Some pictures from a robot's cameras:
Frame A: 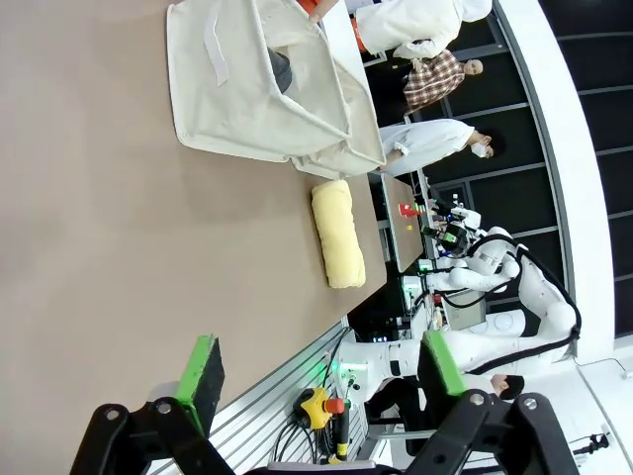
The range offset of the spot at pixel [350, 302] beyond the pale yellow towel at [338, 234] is 13.6 cm.
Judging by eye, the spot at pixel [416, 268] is 248.0 cm from the camera.
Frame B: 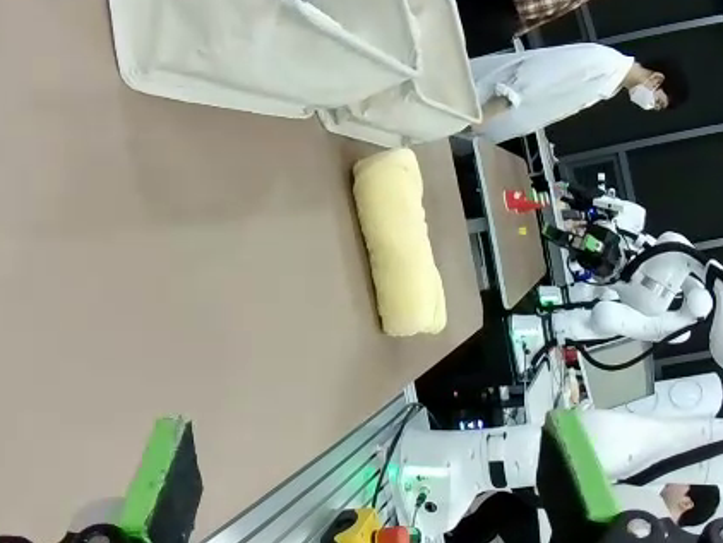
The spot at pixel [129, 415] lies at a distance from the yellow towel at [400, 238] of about 40.3 cm.
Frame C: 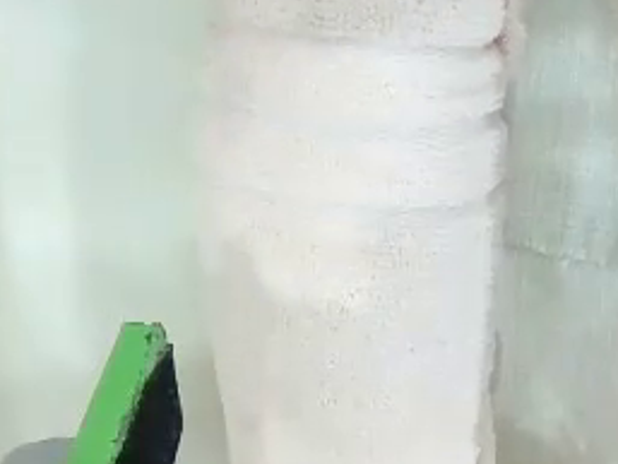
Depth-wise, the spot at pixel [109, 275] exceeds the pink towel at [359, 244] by 6.4 cm.
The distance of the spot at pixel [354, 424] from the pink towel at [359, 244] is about 4.6 cm.
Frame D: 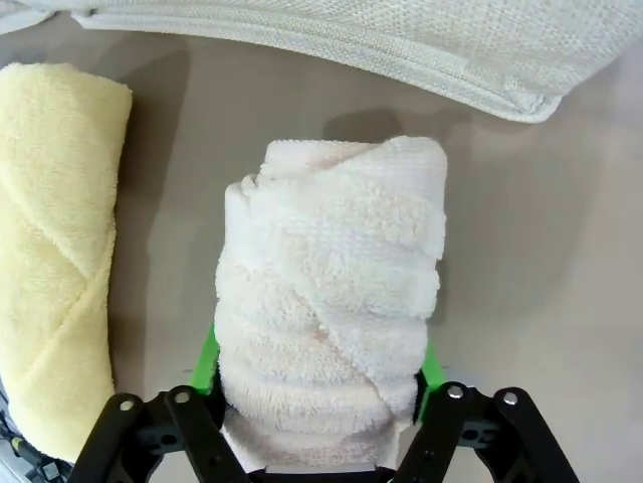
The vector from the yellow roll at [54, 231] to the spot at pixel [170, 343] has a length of 8.8 cm.
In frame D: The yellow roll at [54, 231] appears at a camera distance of 12.7 cm.
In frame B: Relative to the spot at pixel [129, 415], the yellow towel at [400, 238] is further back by 33.8 cm.
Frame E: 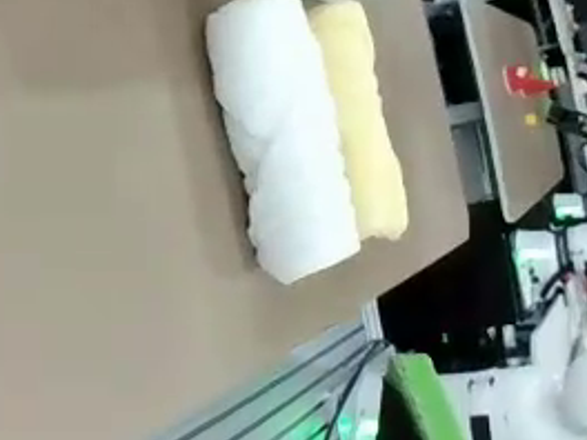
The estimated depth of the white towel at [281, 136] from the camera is 57.7 cm.
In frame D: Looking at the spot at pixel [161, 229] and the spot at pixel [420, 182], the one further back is the spot at pixel [161, 229].
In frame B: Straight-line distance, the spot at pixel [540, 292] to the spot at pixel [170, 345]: 240.1 cm.
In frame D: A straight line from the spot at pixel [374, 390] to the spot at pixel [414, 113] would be 10.7 cm long.
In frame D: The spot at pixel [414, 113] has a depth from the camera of 13.9 cm.
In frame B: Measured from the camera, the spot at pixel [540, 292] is 262.1 cm away.
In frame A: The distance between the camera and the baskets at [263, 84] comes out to 34.4 cm.
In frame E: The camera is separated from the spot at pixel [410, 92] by 105.0 cm.
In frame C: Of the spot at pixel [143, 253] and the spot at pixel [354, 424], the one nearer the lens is the spot at pixel [354, 424].
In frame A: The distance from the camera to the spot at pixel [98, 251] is 27.4 cm.
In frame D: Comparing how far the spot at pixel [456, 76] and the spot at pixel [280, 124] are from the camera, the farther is the spot at pixel [280, 124].
